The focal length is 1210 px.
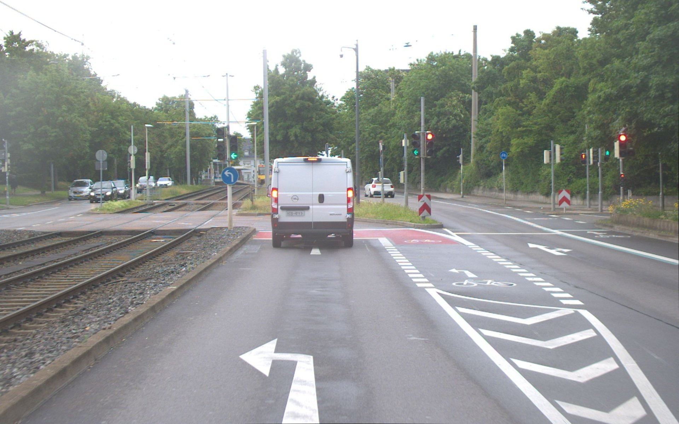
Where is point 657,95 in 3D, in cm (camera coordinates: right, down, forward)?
(1000, -349, 3785)

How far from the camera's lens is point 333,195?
28.9 meters

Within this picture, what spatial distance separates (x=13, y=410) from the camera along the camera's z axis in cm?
770

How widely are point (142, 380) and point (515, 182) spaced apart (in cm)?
6857

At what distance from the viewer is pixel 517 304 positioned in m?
15.9

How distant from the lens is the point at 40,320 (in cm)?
1551

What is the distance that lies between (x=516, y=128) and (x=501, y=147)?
8.34ft

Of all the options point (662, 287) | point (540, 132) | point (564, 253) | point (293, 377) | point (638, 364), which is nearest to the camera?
point (293, 377)

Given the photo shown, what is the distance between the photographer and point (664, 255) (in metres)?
26.5

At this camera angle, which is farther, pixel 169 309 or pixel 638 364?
pixel 169 309

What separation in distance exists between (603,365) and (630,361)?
0.97 feet

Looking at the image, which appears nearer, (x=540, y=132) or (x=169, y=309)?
(x=169, y=309)

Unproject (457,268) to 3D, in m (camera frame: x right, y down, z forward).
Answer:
(2.24, 1.12, 22.53)

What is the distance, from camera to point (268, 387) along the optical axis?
9306 millimetres

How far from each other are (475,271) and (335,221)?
7.96 metres

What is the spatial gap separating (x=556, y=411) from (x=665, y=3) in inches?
1255

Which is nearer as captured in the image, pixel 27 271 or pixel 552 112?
pixel 27 271

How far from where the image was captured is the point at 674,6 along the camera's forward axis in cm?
3807

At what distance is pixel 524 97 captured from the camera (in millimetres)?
71446

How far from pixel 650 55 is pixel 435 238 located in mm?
9990

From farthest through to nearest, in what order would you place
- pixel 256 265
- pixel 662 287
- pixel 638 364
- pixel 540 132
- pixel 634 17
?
pixel 540 132 > pixel 634 17 > pixel 256 265 > pixel 662 287 > pixel 638 364

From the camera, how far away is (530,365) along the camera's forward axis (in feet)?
34.5

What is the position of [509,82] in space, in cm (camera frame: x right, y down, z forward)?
(1085, -786, 7644)
